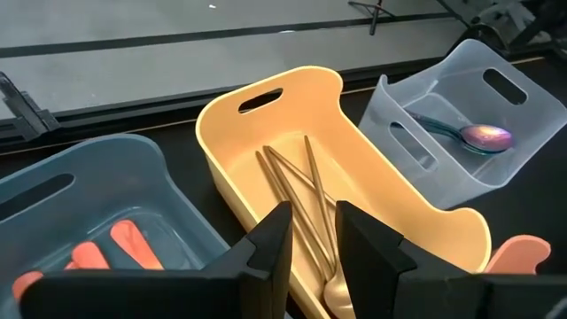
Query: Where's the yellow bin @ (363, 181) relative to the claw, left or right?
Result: Right
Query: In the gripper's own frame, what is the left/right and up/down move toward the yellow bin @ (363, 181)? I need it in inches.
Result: 2.5 in to the right / 2.2 in down
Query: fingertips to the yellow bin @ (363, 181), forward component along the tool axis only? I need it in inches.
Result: 6.3 in
